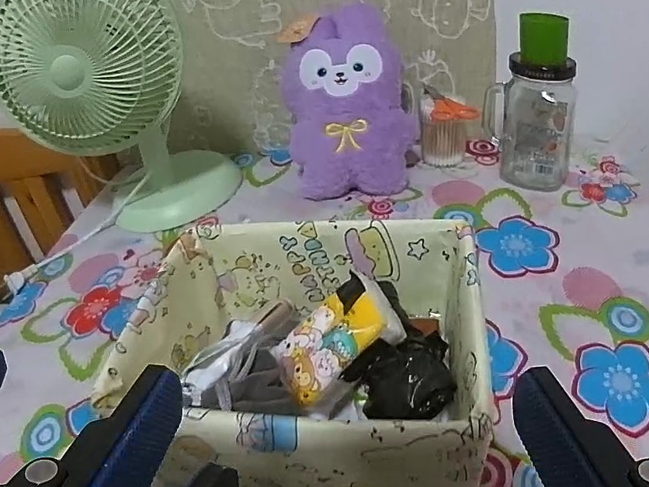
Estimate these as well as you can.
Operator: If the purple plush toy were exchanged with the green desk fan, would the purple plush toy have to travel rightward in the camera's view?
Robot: no
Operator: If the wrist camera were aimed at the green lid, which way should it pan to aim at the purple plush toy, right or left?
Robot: left
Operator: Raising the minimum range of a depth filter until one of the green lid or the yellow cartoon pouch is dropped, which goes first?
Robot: the yellow cartoon pouch
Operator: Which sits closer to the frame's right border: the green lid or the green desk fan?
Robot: the green lid
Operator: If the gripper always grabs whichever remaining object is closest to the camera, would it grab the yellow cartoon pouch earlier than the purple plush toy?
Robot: yes
